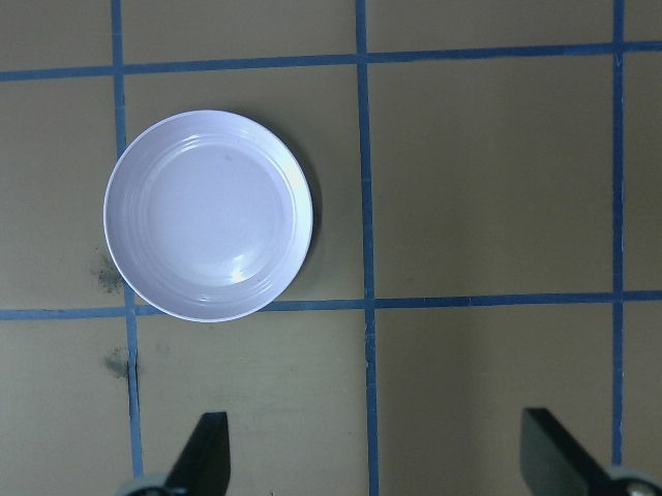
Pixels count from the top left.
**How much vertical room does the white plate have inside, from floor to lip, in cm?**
Around 2.3 cm

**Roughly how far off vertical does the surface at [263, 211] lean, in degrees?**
Around 90 deg

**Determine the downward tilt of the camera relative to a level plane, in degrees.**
Around 86 deg

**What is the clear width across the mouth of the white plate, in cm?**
Around 18.4 cm

